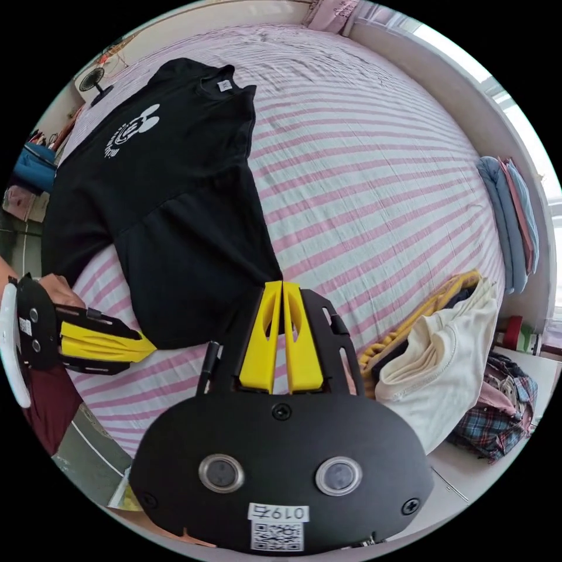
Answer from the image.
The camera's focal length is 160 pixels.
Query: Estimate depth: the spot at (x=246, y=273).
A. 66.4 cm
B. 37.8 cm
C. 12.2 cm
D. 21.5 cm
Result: D
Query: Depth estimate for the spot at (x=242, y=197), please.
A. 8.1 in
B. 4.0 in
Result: A
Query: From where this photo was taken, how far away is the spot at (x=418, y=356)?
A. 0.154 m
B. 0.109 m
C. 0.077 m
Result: A
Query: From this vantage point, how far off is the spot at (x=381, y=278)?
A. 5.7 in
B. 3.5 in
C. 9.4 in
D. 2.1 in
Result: C
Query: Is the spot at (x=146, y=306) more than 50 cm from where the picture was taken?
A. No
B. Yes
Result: A
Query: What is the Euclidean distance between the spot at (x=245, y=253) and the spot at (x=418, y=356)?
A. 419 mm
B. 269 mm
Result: B
